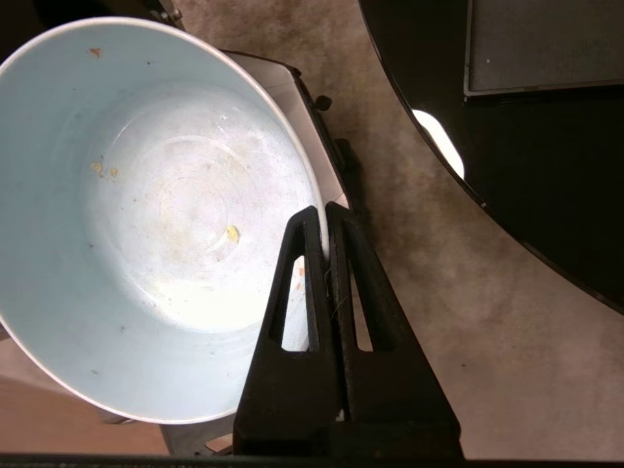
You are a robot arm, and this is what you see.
Q: Report the depth value at pixel (x=505, y=72). Answer in centimetres. Just the number.
A: 36.7
Q: Find the real distance, not the image one, between pixel (x=608, y=366) and the tray at pixel (x=579, y=45). Answer in centimetres. Just the number.
A: 60.6
Q: Work out which of pixel (x=451, y=25) and pixel (x=608, y=366) is closer to the camera.
A: pixel (x=451, y=25)
Q: What's the range from the camera to the tray at pixel (x=579, y=45), in centimetres? Just the number.
A: 34.8
Q: Estimate the camera's range to pixel (x=524, y=151). Answer in centimetres. Just the number.
A: 37.2
